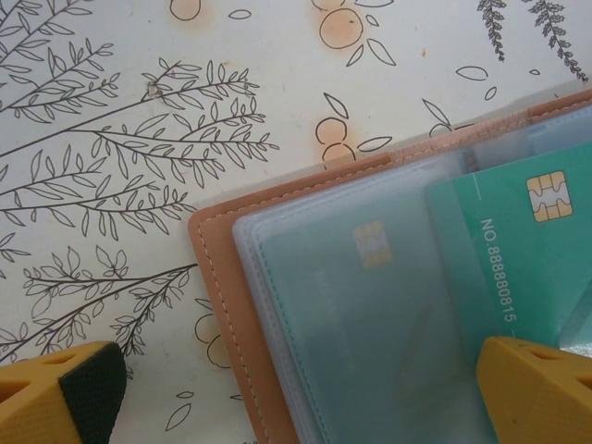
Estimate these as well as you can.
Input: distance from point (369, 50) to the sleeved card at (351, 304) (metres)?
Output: The distance is about 0.071 m.
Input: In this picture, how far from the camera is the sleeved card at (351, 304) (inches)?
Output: Close to 3.7 in.
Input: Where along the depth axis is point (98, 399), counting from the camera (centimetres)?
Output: Its depth is about 8.4 cm.
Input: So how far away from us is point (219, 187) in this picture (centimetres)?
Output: 9.9 cm or so.
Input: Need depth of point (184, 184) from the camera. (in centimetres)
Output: 9.8 cm.
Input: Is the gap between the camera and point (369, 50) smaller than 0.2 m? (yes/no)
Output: Yes.
